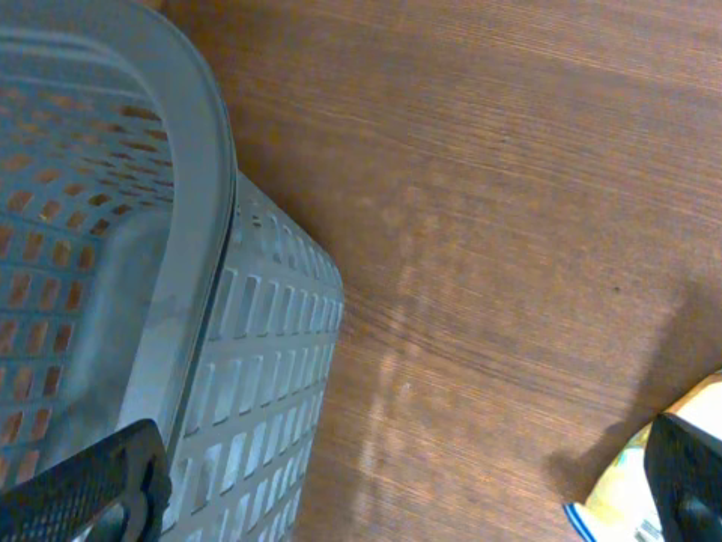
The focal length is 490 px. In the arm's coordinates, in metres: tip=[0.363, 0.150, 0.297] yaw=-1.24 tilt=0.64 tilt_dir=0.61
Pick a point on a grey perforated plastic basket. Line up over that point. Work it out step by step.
Grey perforated plastic basket: pixel (104, 234)
Where the gripper would land: (485, 373)
Offset right in the image ≈ -0.333 m
Offset up in the image ≈ 0.120 m
Image right, in the arm's axes = (cos(yaw), sin(yaw)) = (cos(-1.24), sin(-1.24)) = (0.325, -0.946)
Image up, in the arm's axes = (-sin(yaw), cos(yaw)) = (0.946, 0.325)
Move = offset right × image right + offset up × image up = -0.333 × (0.325, -0.946) + 0.120 × (0.946, 0.325) = (0.005, 0.354) m
Goal = tip + move = (0.363, 0.150) + (0.005, 0.354) = (0.368, 0.504) m
Distance to move = √(0.005² + 0.354²) = 0.354 m
Already lined up (within 0.02 m)? 0.354 ≥ 0.02, so no
